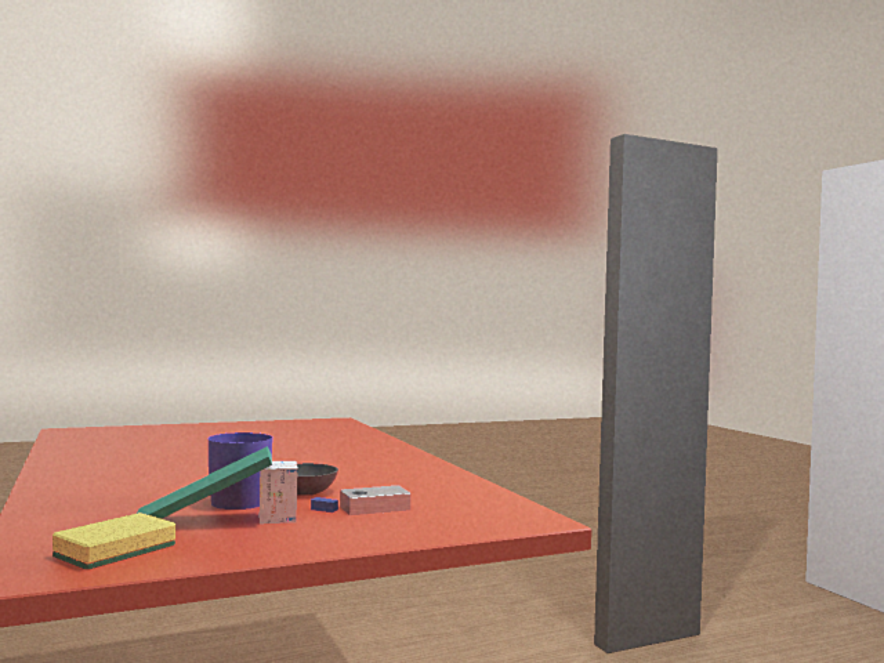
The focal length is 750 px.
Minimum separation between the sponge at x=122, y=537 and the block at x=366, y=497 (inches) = 9.4 inches
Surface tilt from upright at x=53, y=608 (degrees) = 0 deg
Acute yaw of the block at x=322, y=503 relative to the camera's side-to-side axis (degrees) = 20 deg
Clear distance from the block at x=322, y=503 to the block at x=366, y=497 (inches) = 0.3 inches
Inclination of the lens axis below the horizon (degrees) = 2 deg
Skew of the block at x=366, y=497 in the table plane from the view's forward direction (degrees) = 66 deg
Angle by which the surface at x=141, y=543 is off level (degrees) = 89 deg
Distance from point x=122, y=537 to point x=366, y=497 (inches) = 12.9 inches
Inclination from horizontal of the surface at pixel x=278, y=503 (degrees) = 90 deg
